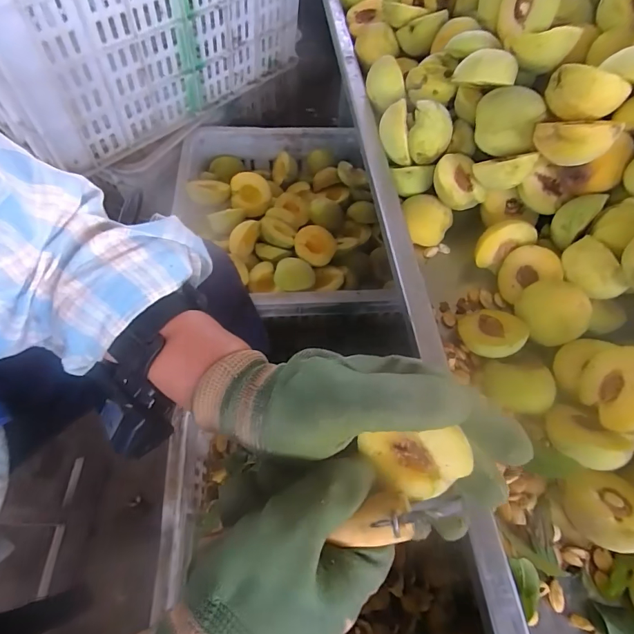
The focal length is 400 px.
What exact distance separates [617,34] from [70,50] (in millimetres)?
589

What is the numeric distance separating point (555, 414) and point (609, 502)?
67mm

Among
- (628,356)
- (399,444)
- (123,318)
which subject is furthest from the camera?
(628,356)

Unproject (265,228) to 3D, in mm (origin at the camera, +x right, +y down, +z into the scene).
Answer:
(-72, -123, 564)

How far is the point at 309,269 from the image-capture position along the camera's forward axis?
0.554m

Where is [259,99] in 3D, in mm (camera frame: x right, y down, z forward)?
(-116, -439, 814)

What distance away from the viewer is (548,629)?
270 millimetres

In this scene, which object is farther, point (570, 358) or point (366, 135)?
point (366, 135)

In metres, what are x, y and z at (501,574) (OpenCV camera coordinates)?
(0.110, 0.154, 0.240)

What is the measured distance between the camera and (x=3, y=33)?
437 millimetres

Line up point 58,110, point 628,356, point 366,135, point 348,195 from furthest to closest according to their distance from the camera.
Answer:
point 348,195, point 58,110, point 366,135, point 628,356

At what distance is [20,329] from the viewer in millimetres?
255

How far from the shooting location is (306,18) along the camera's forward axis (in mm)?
1243

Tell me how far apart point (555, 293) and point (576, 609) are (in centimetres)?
23.3

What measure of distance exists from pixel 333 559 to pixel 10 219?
0.243 m

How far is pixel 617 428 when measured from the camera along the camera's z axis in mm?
287

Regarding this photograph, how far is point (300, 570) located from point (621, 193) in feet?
1.351

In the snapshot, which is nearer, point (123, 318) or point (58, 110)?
point (123, 318)

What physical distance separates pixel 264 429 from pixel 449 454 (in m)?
0.095

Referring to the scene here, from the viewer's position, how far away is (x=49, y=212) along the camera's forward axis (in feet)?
0.791

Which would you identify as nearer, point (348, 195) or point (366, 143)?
point (366, 143)

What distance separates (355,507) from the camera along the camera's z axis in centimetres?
20.7

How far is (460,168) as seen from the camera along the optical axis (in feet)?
1.328
